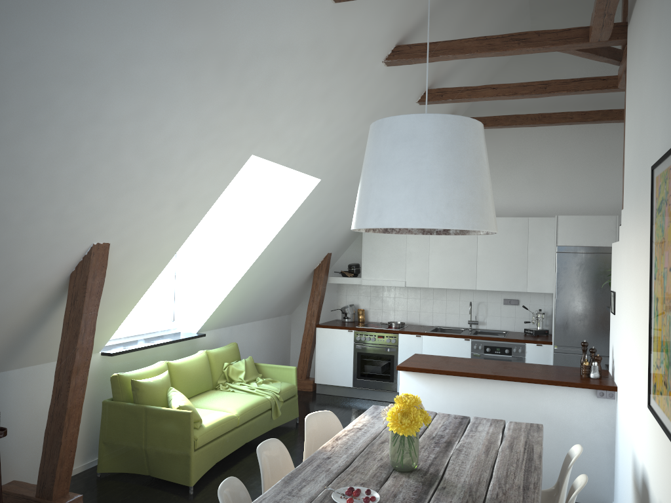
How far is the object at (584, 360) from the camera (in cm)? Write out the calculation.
Opposite edges: (585, 339), (583, 377)
Real size ≈ 30.6 cm
Apparent size = √((585 - 583)² + (377 - 339)²) = 38 px
Focal length ≈ 580 px
Distance = focal length × real size / apparent size = 580 × 30.6 / 38 = 467.1 cm
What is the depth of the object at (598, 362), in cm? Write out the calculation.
Opposite edges: (598, 354), (598, 378)
Real size ≈ 19.3 cm
Apparent size = 378 - 354 = 24 px
Distance = focal length × real size / apparent size = 580 × 19.3 / 24 = 466.4 cm
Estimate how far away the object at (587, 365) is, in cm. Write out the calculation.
Opposite edges: (585, 353), (582, 377)
Real size ≈ 19.2 cm
Apparent size = √((585 - 582)² + (377 - 353)²) = 24 px
Distance = focal length × real size / apparent size = 580 × 19.2 / 24 = 464.0 cm
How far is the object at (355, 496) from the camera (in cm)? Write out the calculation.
Opposite edges: (340, 496), (365, 493)
Real size ≈ 10.6 cm
Apparent size = √((365 - 340)² + (496 - 493)²) = 25 px
Distance = focal length × real size / apparent size = 580 × 10.6 / 25 = 245.9 cm
